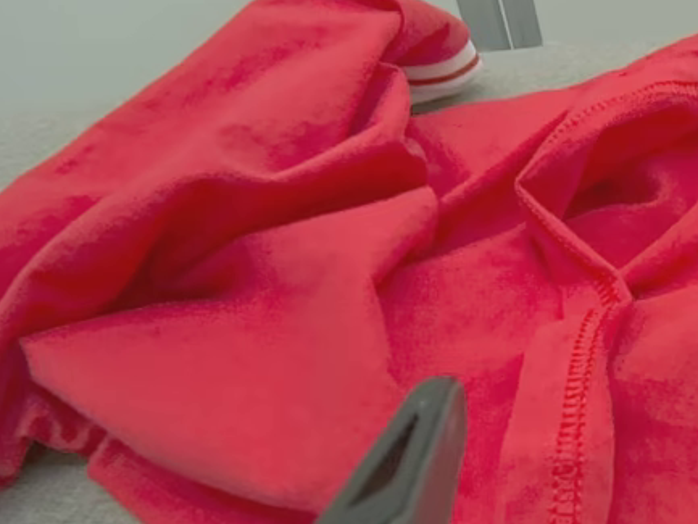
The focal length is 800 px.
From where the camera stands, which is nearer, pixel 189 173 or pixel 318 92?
pixel 189 173

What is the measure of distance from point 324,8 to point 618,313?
169mm

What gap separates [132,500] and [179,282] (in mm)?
63

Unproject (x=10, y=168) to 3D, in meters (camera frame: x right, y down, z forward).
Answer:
(-0.173, -0.048, 0.498)

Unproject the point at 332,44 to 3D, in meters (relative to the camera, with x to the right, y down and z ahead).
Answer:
(-0.003, -0.074, 0.292)

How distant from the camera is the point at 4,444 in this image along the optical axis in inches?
10.12

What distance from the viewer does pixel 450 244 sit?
255 millimetres

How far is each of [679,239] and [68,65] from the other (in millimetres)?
929

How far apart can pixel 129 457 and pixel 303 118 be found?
0.113 meters

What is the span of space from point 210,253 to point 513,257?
88 mm

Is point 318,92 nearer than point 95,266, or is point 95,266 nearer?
point 95,266

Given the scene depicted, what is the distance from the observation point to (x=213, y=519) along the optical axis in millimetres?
217

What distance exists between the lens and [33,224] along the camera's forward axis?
26.7 cm

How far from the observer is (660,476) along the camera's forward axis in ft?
0.559

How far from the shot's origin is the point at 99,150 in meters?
0.290

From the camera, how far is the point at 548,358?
18.1 centimetres

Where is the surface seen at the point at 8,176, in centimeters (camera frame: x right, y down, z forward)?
(-16.8, -4.2, 48.2)

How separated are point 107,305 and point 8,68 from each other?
896 mm

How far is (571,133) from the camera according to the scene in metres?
0.230

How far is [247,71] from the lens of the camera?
300mm
